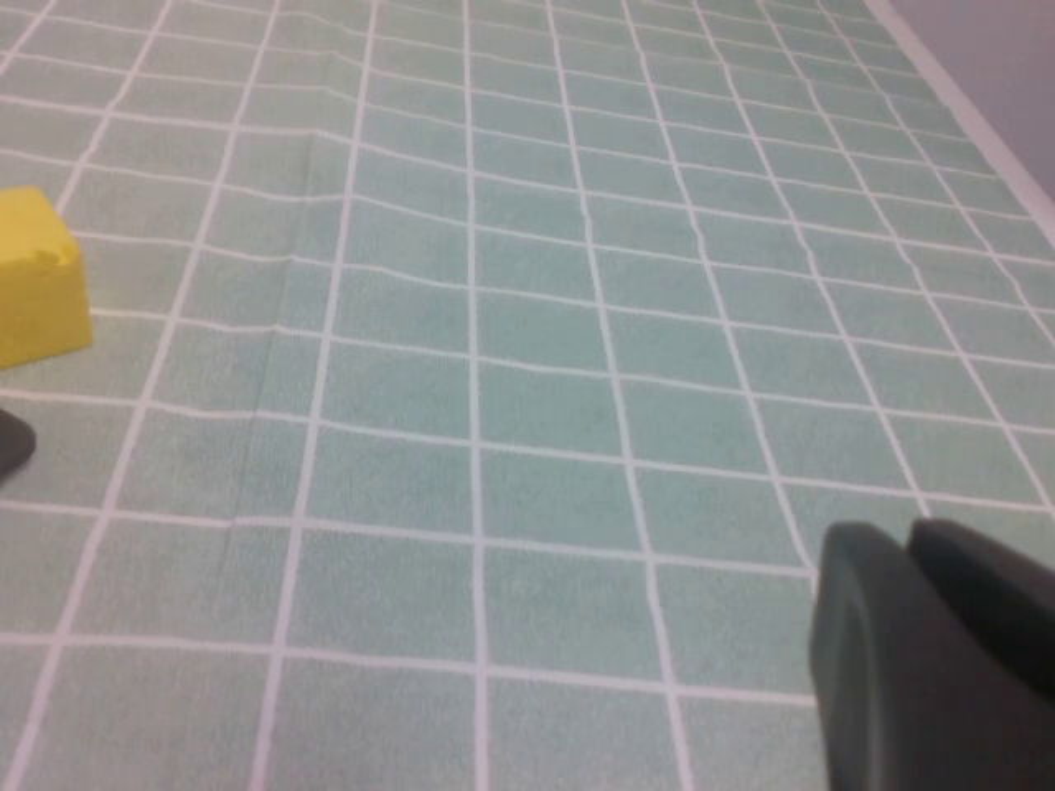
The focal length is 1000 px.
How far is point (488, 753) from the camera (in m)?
0.245
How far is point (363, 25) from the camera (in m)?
0.541
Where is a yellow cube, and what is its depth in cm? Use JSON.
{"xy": [35, 295], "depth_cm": 29.6}
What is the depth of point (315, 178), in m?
0.420
